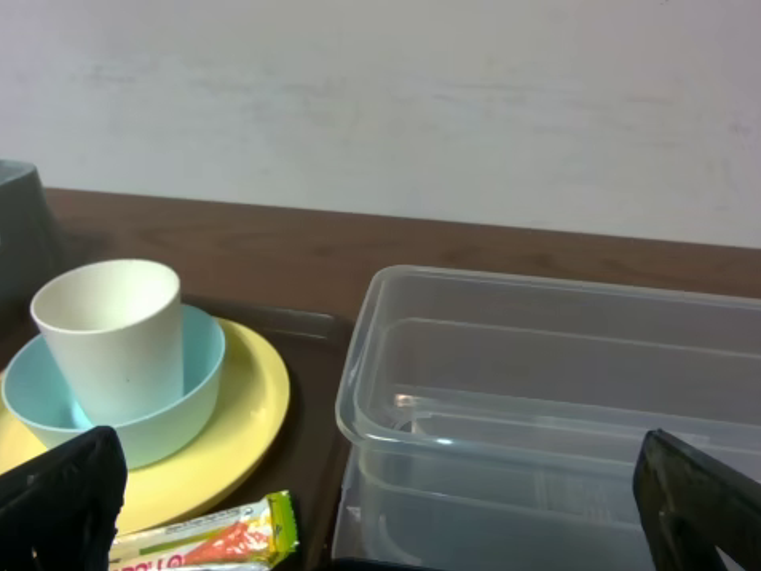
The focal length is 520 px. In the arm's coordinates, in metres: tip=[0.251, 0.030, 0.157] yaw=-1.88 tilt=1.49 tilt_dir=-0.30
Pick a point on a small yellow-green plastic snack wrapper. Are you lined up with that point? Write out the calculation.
Small yellow-green plastic snack wrapper: pixel (238, 541)
Where the gripper would land if it went straight down: below the picture
Error right in the picture ≈ -0.064 m
Error up in the picture ≈ 0.086 m
Picture right, in the arm's axes = (cos(yaw), sin(yaw)) = (cos(-1.88), sin(-1.88)) = (-0.304, -0.953)
Picture up, in the arm's axes = (-sin(yaw), cos(yaw)) = (0.953, -0.304)
Move = error right * picture right + error up * picture up = -0.064 * (-0.304, -0.953) + 0.086 * (0.953, -0.304) = (0.101, 0.035) m
New position = tip + move = (0.251, 0.030) + (0.101, 0.035) = (0.352, 0.065) m
Distance to move = sqrt(0.101^2 + 0.035^2) = 0.107 m
Lined up (within 0.02 m)? 0.107 >= 0.02, so no
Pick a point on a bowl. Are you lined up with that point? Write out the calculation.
Bowl: pixel (39, 399)
Where the gripper would land if it went straight down: below the picture
Error right in the picture ≈ -0.189 m
Error up in the picture ≈ 0.153 m
Picture right, in the arm's axes = (cos(yaw), sin(yaw)) = (cos(-1.88), sin(-1.88)) = (-0.304, -0.953)
Picture up, in the arm's axes = (-sin(yaw), cos(yaw)) = (0.953, -0.304)
Move = error right * picture right + error up * picture up = -0.189 * (-0.304, -0.953) + 0.153 * (0.953, -0.304) = (0.203, 0.134) m
New position = tip + move = (0.251, 0.030) + (0.203, 0.134) = (0.454, 0.164) m
Distance to move = sqrt(0.203^2 + 0.134^2) = 0.243 m
Lined up (within 0.02 m)? 0.243 >= 0.02, so no
